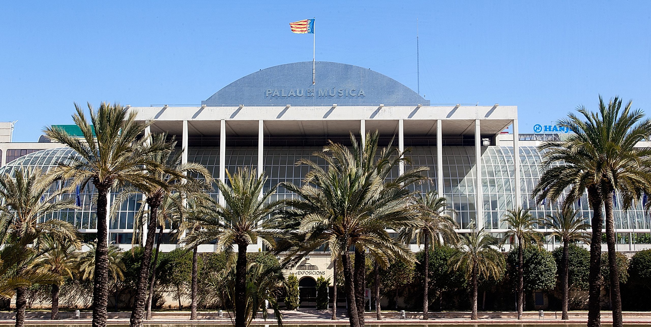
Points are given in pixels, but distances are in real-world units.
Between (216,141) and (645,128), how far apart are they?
1830 inches

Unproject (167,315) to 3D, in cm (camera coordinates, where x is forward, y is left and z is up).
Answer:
(4812, 1278, -1229)

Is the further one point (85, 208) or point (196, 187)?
point (85, 208)

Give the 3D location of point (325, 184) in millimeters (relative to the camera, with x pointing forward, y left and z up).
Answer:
(25266, -5, -884)

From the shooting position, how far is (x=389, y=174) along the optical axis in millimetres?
60344

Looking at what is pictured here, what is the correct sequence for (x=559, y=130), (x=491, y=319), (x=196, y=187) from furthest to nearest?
1. (x=559, y=130)
2. (x=491, y=319)
3. (x=196, y=187)

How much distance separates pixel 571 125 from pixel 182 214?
70.7ft

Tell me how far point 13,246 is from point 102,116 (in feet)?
24.5

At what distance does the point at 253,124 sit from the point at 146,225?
560 inches

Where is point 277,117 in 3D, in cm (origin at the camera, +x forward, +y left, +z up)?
(5794, 471, 442)

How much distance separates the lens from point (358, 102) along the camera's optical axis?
60469mm

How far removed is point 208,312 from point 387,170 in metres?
28.2

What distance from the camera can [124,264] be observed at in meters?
49.2

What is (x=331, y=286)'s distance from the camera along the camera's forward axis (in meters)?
52.9

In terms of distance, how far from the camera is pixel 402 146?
182ft

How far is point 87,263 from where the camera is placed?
4584 centimetres

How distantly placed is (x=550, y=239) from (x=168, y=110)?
38.6 meters

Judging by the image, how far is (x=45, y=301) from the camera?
173 ft

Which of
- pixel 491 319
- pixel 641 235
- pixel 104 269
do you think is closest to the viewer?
pixel 104 269

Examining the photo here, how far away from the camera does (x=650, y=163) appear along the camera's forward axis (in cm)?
2683

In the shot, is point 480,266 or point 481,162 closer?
point 480,266

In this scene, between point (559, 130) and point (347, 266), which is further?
point (559, 130)

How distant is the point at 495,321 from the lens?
148 ft
